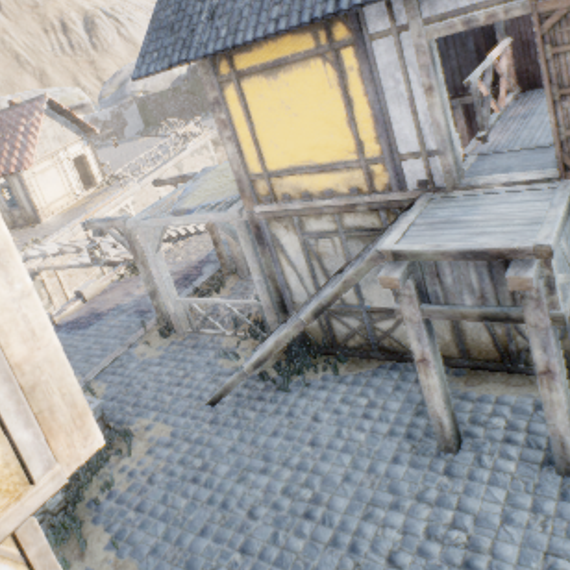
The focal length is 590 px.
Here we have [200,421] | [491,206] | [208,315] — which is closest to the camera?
[491,206]

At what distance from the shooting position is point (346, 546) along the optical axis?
782 centimetres

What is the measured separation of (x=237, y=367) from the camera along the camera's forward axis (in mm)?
11346

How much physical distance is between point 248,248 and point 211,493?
440 cm

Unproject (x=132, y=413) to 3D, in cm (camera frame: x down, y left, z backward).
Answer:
(244, 301, -1148)

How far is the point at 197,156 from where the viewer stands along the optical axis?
120 feet

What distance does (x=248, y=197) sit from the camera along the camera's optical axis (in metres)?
10.6

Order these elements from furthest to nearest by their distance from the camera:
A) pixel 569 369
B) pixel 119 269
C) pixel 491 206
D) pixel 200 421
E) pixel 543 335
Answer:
pixel 119 269 > pixel 200 421 > pixel 569 369 > pixel 491 206 > pixel 543 335

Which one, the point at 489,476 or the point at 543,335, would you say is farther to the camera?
the point at 489,476

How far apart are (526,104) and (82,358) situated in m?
11.0

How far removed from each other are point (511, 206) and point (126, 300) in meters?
11.5

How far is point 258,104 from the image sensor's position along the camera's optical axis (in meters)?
9.47

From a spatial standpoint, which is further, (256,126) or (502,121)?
(502,121)

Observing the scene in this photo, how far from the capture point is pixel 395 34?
26.0 ft

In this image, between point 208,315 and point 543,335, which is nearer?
point 543,335

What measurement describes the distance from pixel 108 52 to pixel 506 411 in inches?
2911

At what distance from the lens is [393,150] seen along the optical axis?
8.82m

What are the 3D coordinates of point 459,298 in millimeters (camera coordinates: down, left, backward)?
(105, -1984, -7511)

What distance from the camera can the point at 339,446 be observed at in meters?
9.36

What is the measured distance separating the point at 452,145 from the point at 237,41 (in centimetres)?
335

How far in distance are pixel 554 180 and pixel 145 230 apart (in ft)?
25.7

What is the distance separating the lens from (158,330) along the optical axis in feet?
45.3

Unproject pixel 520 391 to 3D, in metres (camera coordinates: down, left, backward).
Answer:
(1.45, -3.28, -9.50)
